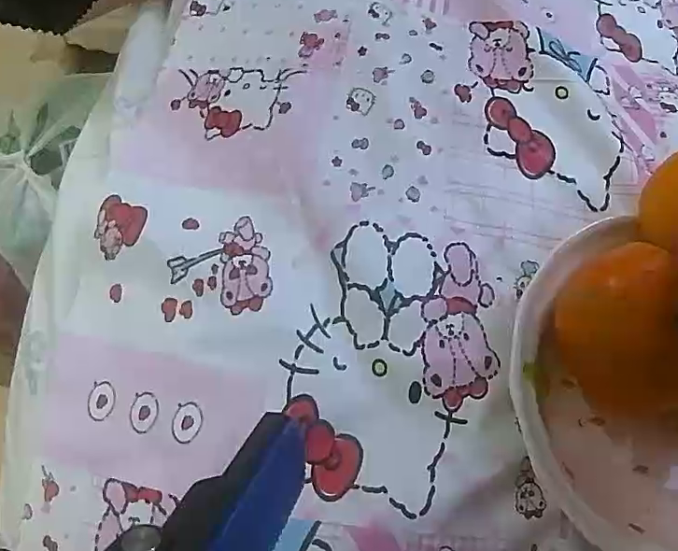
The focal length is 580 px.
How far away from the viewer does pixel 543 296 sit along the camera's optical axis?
0.26m

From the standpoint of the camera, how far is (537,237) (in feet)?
0.96

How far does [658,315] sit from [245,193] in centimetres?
20.7

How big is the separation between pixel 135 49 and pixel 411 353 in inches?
10.27

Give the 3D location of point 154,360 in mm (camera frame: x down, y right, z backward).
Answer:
(38, -88, -258)

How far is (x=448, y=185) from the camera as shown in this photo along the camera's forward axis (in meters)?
0.30

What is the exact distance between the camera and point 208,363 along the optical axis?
0.26 m

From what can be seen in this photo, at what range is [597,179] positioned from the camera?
31.1cm

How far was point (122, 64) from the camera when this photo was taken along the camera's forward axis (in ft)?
1.11

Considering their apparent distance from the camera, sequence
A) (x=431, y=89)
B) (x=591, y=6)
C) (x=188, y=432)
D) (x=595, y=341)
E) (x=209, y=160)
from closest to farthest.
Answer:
(x=595, y=341) → (x=188, y=432) → (x=209, y=160) → (x=431, y=89) → (x=591, y=6)

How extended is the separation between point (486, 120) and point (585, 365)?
0.532ft

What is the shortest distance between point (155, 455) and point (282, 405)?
0.06 metres

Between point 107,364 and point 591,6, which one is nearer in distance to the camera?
point 107,364

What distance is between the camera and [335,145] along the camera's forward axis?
307 mm

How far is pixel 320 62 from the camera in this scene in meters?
0.33

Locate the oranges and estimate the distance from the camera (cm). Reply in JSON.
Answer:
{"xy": [623, 327], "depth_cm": 21.5}

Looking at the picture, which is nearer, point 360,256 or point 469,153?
point 360,256

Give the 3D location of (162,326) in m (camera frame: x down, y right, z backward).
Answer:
(0.023, -0.085, -0.264)
